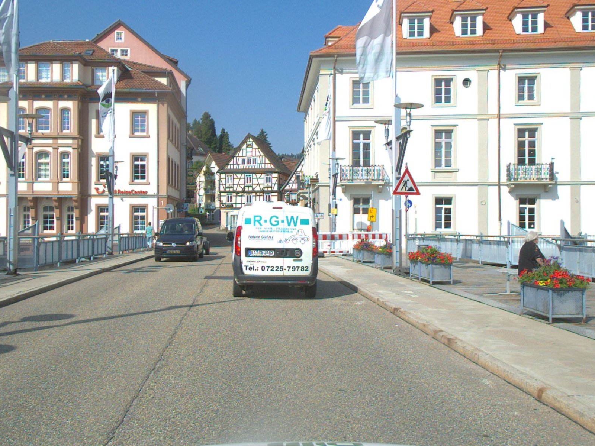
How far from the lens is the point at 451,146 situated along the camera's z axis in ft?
111

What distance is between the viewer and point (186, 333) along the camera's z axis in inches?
314

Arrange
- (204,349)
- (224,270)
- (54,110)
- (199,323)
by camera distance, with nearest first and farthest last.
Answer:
(204,349) < (199,323) < (224,270) < (54,110)

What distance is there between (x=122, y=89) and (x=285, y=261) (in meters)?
34.0

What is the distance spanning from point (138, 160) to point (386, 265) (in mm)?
32382

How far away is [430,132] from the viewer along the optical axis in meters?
33.4

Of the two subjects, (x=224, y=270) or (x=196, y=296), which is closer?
(x=196, y=296)

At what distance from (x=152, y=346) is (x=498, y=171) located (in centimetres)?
2916

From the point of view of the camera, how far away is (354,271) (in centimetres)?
1786

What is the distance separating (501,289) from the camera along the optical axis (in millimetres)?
12711

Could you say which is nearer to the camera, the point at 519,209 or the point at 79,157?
the point at 519,209

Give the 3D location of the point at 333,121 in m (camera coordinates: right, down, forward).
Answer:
(2.04, -5.44, 33.91)

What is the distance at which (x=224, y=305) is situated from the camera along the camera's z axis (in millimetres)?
10837

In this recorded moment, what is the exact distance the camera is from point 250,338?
25.7 feet

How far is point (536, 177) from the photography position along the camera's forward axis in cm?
3303

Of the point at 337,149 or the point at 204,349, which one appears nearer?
the point at 204,349

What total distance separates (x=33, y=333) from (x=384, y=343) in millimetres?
4745

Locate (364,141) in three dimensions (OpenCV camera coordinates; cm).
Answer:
(381, -438, 3397)

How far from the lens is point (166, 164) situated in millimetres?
42711

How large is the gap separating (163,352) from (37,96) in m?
39.8

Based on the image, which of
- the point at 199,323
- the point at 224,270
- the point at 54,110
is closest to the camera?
the point at 199,323

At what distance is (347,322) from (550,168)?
2706 centimetres

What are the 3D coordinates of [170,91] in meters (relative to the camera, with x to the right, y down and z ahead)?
(-9.00, -8.88, 42.25)
